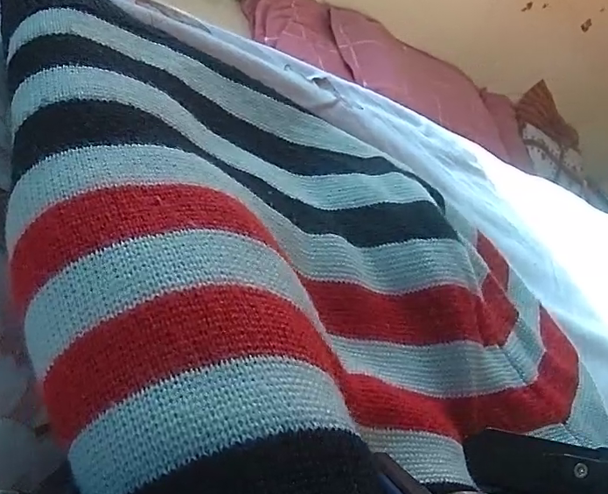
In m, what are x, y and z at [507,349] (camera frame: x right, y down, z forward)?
(0.077, 0.037, 0.234)

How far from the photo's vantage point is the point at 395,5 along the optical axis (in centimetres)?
177.5

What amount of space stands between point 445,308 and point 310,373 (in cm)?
10.8

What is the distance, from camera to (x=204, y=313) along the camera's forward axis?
0.12 m

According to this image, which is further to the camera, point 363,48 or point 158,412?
point 363,48

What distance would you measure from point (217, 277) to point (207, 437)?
33mm

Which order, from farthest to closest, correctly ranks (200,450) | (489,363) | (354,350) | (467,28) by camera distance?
1. (467,28)
2. (489,363)
3. (354,350)
4. (200,450)

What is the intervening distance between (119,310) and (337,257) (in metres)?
0.10

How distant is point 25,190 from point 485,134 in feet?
6.10

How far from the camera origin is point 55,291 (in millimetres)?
120

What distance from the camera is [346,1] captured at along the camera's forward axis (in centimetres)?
172.4

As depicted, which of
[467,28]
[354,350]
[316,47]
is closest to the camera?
[354,350]

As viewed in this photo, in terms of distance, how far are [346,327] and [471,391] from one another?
5.2 centimetres

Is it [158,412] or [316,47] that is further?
[316,47]

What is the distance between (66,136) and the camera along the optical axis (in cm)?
14.4

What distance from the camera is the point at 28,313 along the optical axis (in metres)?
0.12

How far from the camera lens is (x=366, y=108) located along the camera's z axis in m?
0.42

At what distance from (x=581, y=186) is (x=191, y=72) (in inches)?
92.88

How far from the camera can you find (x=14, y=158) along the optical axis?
0.15 metres

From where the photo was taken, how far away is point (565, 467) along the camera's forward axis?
183 mm

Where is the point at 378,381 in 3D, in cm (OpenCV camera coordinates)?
(2.2, 3.8, 18.4)

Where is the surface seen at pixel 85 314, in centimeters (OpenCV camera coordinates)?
(-4.0, 1.2, 11.6)
